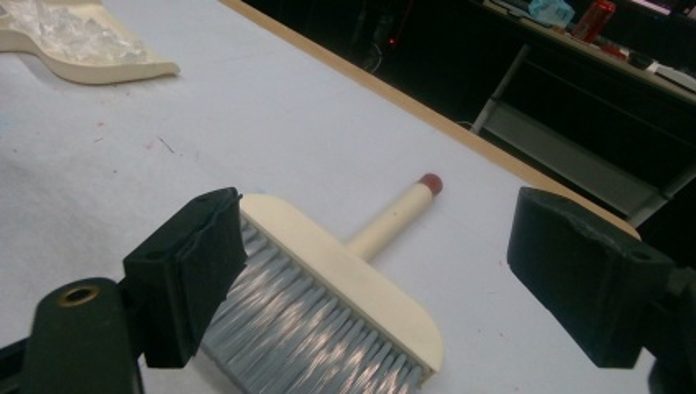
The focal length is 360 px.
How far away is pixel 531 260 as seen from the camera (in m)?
0.089

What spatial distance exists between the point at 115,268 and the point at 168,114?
0.167m

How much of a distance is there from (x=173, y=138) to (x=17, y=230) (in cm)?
12.4

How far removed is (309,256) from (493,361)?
136 mm

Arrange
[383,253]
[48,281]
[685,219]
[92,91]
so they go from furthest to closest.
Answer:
[685,219] → [92,91] → [383,253] → [48,281]

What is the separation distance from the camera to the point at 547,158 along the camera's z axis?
1.565 m

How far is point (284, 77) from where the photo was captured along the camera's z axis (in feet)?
1.449

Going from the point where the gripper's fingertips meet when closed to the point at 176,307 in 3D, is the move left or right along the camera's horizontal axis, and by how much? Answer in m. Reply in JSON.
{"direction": "left", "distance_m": 0.041}

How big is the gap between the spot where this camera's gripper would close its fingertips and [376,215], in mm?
162

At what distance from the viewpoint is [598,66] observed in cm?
92.8

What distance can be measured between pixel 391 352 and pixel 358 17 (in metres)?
1.666

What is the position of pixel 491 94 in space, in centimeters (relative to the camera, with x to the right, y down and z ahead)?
(65.8, -46.6, 162.2)

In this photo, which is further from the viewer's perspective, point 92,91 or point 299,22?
point 299,22

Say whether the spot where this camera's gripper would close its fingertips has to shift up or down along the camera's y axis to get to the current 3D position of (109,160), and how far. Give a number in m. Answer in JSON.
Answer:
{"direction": "up", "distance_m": 0.033}

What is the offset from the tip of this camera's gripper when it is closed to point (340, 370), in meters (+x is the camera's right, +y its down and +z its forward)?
(-0.012, 0.082, 0.068)

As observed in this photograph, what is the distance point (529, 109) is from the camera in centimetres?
152.8

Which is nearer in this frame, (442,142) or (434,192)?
(434,192)

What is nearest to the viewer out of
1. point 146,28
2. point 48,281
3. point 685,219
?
point 48,281

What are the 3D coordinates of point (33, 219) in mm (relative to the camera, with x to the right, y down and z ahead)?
(-181, 13, 205)

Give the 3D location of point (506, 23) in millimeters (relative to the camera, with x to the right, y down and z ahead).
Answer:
(451, -491, 1007)

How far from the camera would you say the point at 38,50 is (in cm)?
30.3

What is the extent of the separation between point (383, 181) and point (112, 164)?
0.720 ft

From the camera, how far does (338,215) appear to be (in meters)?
0.286

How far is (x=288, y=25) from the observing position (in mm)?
1483

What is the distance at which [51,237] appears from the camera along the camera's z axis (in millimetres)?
201

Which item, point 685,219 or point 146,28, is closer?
point 146,28

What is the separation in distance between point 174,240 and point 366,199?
0.811 ft
